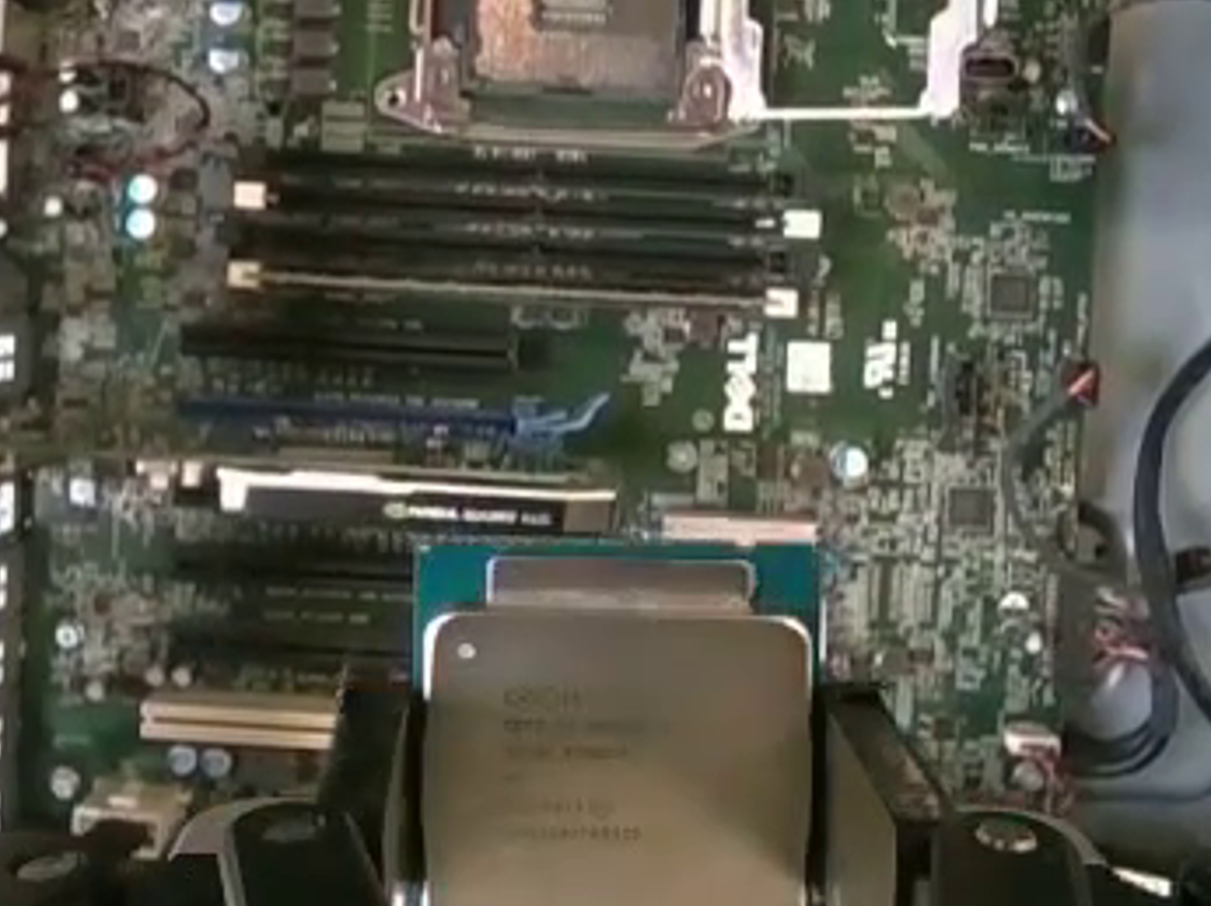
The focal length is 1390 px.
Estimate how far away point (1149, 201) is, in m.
0.386
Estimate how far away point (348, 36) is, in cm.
37.3
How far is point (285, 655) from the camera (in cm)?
37.2
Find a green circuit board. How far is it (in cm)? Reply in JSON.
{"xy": [624, 292], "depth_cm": 37.2}
